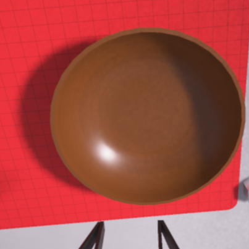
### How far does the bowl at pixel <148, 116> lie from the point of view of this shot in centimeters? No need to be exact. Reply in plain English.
Roughly 23 cm from the viewpoint.

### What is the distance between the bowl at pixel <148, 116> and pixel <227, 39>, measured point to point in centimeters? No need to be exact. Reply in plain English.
Looks like 9 cm.

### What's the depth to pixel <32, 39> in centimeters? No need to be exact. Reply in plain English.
Close to 22 cm.

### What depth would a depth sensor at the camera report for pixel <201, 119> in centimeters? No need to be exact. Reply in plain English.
Around 23 cm.

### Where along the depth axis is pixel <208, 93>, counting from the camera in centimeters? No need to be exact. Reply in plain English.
It's about 21 cm away.

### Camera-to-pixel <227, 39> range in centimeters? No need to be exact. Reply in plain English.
Close to 21 cm.

